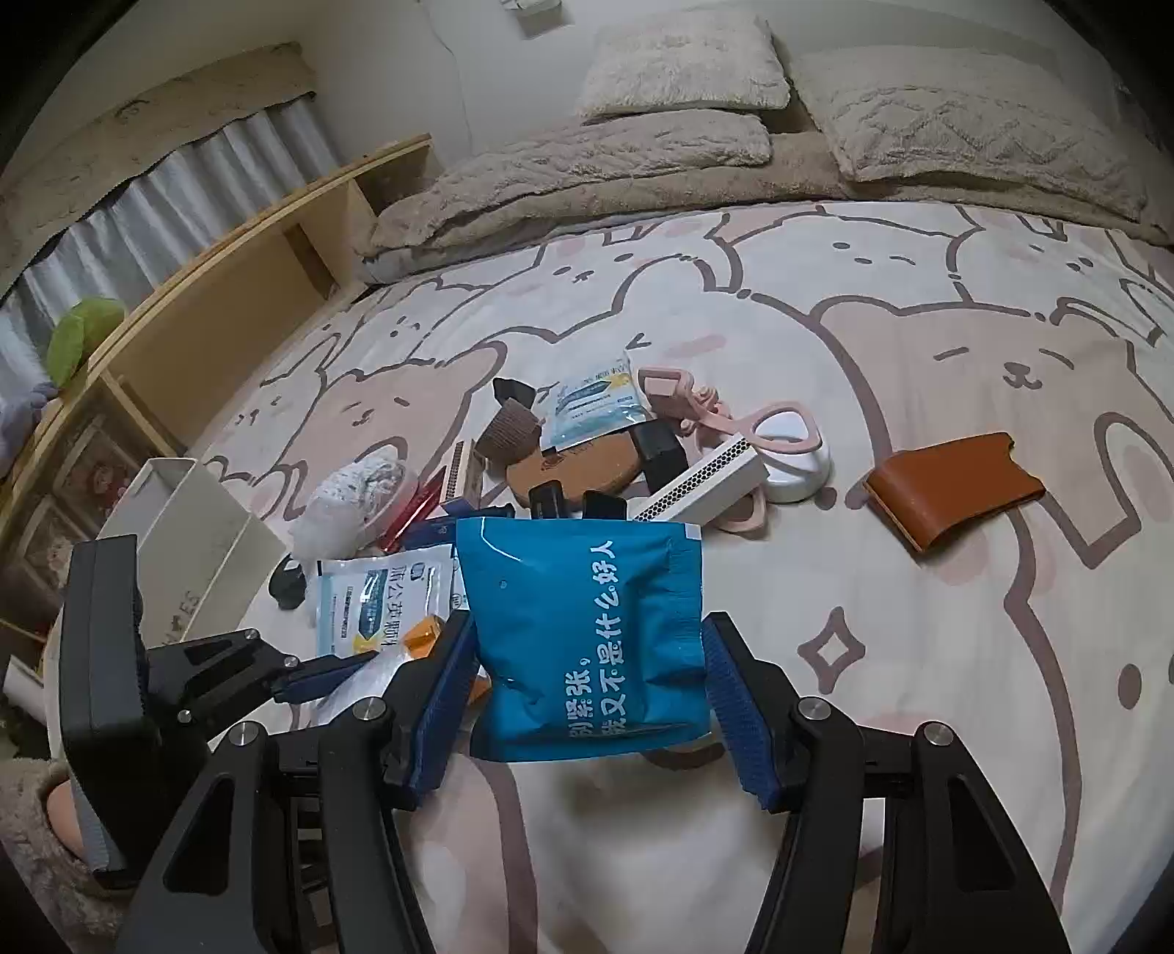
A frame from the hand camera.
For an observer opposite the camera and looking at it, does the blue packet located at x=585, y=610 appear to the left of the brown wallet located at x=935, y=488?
no
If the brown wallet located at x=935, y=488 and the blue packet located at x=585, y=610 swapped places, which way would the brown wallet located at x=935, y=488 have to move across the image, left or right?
left
